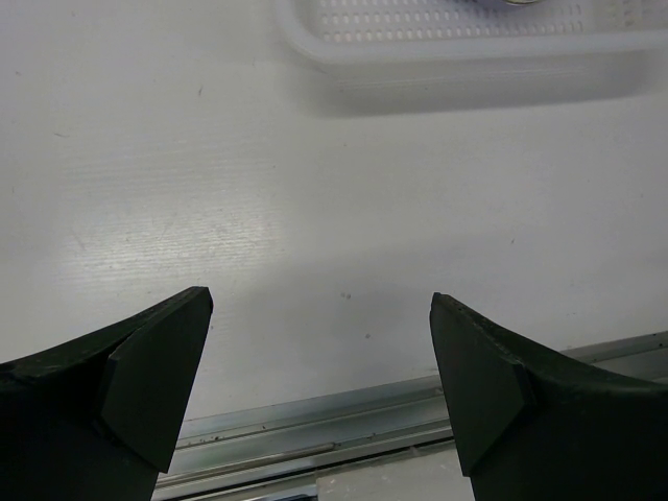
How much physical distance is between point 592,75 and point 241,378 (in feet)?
1.408

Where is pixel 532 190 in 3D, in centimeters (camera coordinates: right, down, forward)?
(18.5, -6.0, 38.0)

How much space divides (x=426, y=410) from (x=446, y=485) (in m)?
0.066

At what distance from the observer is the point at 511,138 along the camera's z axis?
0.378m

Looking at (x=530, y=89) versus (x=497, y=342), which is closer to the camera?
(x=497, y=342)

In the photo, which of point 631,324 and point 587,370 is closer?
point 587,370

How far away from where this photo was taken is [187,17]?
33.7 centimetres

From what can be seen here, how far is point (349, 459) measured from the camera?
35.6 centimetres

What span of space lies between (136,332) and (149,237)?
25.6cm

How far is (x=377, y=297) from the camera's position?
359 millimetres

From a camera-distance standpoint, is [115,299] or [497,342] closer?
[497,342]

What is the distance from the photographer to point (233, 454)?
0.341m

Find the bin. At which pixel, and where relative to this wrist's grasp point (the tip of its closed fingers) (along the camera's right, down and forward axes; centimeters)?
(459, 43), offset (9.1, -16.0, 12.7)

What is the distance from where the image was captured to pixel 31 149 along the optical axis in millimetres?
320

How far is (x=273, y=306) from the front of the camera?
13.61 inches

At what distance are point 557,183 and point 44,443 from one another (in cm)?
42.1

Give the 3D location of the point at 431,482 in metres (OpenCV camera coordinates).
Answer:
(0.085, 0.199, 0.354)

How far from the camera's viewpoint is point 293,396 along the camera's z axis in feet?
1.141
